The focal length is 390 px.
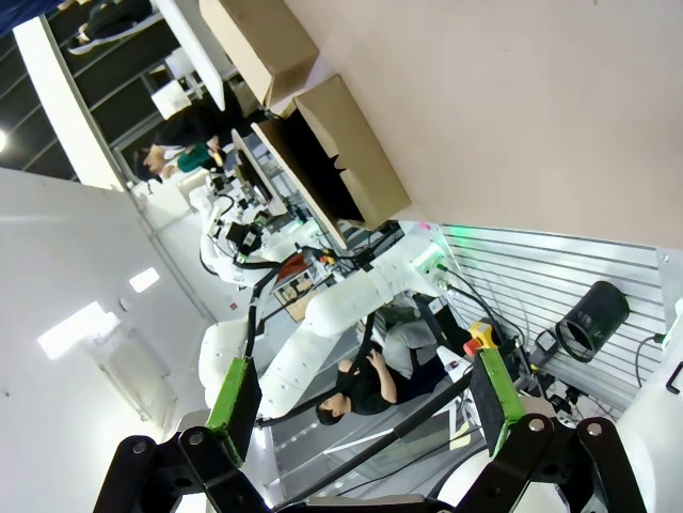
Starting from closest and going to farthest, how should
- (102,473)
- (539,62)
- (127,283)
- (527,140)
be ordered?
(539,62)
(527,140)
(102,473)
(127,283)

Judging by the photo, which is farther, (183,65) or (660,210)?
(183,65)

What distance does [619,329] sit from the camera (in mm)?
512

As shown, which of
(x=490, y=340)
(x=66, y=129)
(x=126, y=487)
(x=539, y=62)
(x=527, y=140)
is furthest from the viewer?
(x=66, y=129)

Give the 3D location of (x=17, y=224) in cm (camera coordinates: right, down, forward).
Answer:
(-250.0, -31.0, 224.9)

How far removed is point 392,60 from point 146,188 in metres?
6.21

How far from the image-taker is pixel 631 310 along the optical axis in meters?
0.47

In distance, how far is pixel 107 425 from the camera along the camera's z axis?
205.8 cm

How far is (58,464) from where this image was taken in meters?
1.44

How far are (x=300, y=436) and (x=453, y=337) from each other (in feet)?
9.71

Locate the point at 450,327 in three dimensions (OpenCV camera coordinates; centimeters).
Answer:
(71.0, 40.3, 242.7)

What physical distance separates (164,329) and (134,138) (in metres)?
3.54

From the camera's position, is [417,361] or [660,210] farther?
[417,361]

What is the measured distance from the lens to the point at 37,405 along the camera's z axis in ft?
5.17

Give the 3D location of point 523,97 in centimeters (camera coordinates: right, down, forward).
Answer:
(15.1, -13.8, 27.7)

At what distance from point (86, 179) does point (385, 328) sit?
528.3 cm

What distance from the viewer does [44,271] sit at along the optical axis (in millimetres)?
2348

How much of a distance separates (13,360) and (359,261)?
230.6 centimetres

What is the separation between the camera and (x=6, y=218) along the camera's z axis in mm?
2132

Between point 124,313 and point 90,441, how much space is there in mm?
1686

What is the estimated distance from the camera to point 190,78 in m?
4.35

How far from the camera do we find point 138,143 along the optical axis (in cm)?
558.2

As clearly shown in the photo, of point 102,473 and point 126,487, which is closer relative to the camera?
point 126,487
